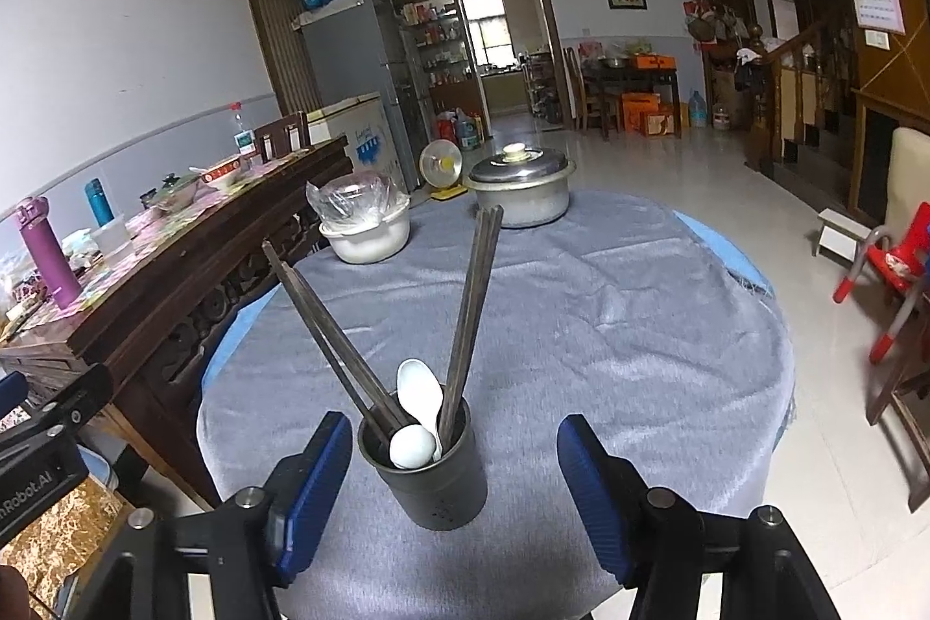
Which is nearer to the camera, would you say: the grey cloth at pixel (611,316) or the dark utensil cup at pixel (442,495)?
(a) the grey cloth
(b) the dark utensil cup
b
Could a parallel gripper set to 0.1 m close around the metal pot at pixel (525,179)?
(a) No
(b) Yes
a
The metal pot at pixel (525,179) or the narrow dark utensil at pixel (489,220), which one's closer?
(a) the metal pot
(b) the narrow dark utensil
b
